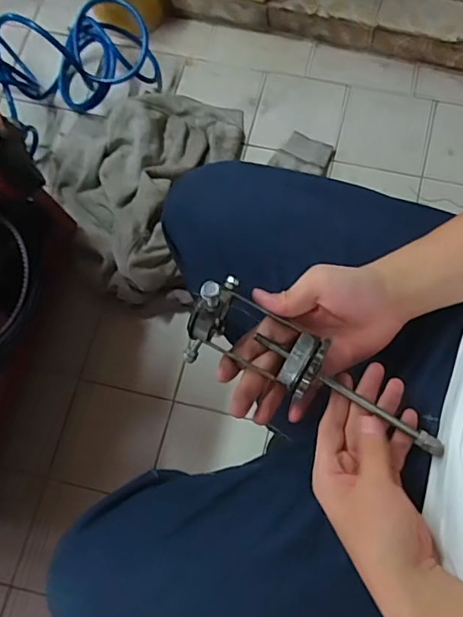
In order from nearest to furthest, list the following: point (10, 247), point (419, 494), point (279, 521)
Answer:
point (419, 494) < point (279, 521) < point (10, 247)

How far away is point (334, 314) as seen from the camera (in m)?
0.40

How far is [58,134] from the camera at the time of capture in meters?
1.17

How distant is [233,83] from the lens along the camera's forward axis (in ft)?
3.97

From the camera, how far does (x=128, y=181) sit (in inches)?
42.45

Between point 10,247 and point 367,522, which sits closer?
point 367,522

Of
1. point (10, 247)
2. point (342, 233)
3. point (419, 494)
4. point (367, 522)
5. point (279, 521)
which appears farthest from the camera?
point (10, 247)

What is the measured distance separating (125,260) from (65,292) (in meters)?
0.14

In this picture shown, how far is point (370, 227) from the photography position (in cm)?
48.5

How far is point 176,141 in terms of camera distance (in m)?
1.12

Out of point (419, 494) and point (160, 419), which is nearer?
point (419, 494)

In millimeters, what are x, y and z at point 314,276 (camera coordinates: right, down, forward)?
(67, -24, 388)

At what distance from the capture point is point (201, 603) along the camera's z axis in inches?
16.09

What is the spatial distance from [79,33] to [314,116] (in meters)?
0.52

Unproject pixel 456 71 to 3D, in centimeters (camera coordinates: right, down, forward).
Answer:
(50.8, -52.4, 110.1)

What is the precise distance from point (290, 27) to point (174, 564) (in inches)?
44.89

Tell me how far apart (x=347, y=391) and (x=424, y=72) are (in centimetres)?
100.0

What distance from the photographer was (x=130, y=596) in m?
0.43

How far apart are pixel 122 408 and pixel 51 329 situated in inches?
7.87

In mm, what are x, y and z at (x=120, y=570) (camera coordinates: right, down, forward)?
(-98, 238, 444)

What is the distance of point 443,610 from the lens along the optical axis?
0.31 metres

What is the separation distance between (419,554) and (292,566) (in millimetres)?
113

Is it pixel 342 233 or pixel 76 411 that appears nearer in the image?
pixel 342 233
